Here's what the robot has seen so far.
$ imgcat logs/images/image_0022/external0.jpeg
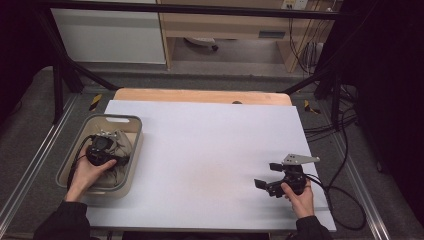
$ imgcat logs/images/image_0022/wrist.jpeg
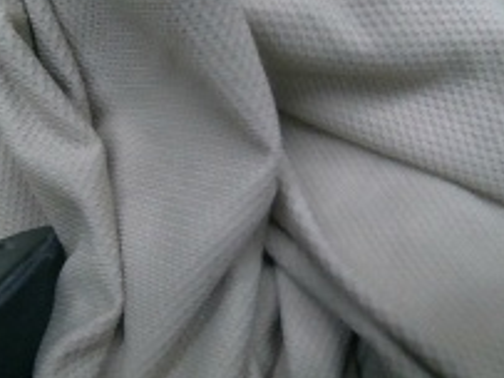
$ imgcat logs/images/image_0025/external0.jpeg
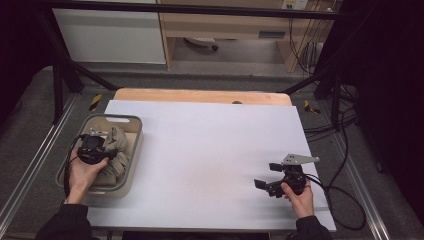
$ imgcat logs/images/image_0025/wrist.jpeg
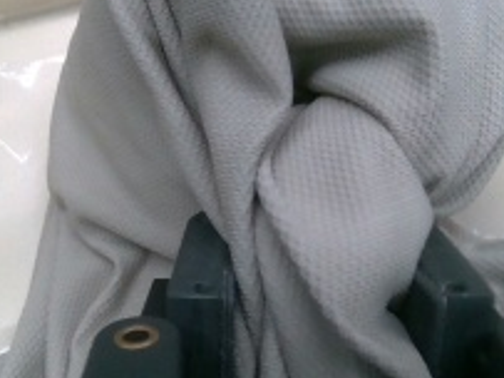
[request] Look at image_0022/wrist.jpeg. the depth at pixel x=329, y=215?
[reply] I'd estimate 0.075 m.
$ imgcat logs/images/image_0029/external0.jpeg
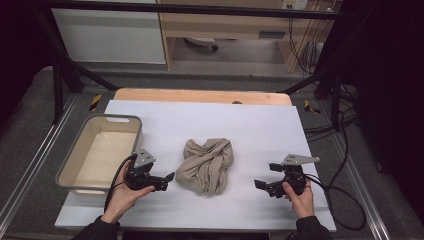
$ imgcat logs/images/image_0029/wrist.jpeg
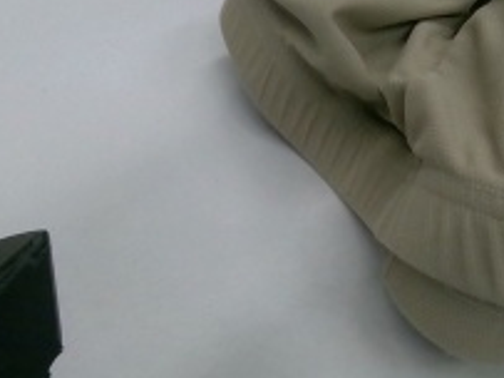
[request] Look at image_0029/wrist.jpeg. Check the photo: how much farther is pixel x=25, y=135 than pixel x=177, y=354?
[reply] About 0.048 m.
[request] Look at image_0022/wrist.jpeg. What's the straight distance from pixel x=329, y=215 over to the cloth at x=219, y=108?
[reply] They're about 0.021 m apart.
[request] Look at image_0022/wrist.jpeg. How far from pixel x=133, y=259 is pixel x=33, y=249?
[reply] Roughly 0.014 m in a straight line.
